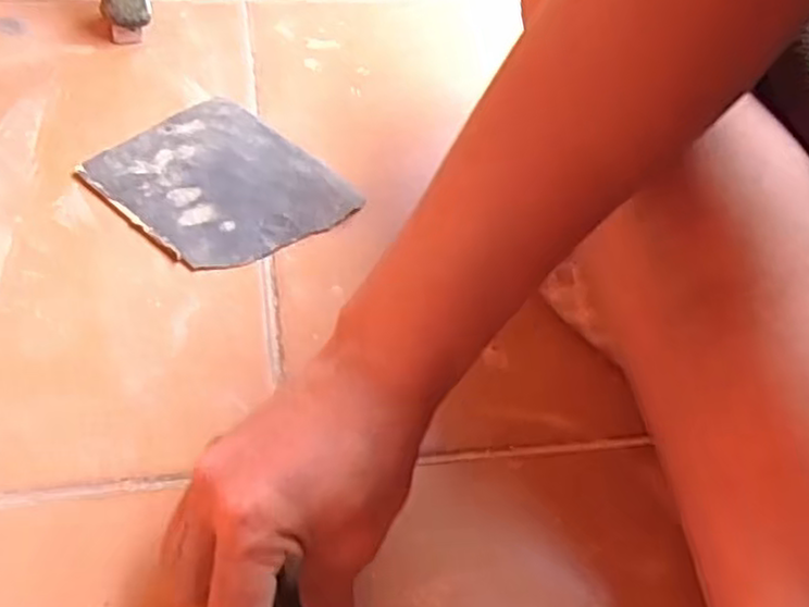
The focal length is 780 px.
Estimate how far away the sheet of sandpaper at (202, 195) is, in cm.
47.6
